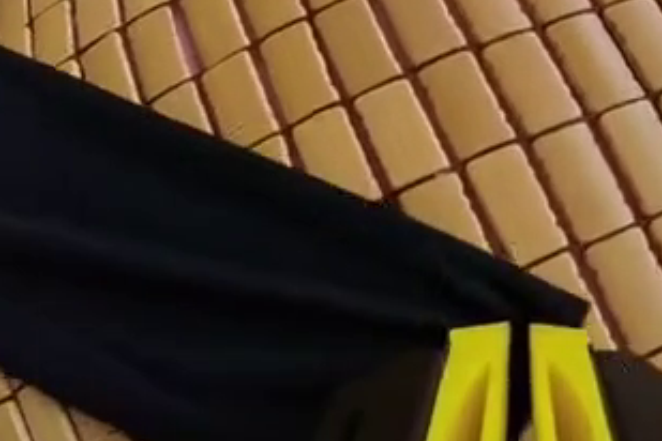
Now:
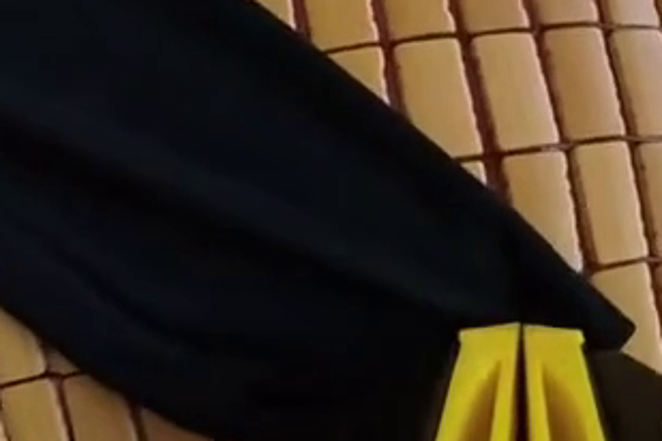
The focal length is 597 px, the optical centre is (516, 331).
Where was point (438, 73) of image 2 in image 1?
[335, 141]
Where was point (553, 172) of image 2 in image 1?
[456, 193]
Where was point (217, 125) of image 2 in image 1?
[171, 238]
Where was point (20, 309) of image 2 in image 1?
[59, 418]
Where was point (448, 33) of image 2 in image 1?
[337, 103]
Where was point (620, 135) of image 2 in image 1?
[515, 140]
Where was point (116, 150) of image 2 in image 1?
[103, 278]
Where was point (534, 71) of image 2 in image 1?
[419, 110]
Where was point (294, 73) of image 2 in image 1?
[219, 179]
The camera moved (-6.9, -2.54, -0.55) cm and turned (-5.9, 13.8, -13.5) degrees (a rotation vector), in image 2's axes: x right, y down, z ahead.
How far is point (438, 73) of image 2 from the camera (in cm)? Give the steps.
Same point in image 1: (335, 141)
Lens distortion: too large to triangulate
Depth ≈ 19.0 cm
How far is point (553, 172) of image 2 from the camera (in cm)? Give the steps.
Same point in image 1: (456, 193)
Lens distortion: small
Without the rotation = (456, 193) rotated by (5.9, -13.8, 13.5) degrees = (346, 89)
Disparity in x = 346 − 553 = -207 px
Pixels from centre = 346 − 516 = -170 px
Depth = (focal length × move right − pixels from centre × move ahead) ÷ disparity = (597 × (-6.9) − (-170) × (-0.55)) ÷ (-207) = (-4119.3 − 93.5) ÷ (-207) = -4212.8 ÷ (-207) = 20.4 cm
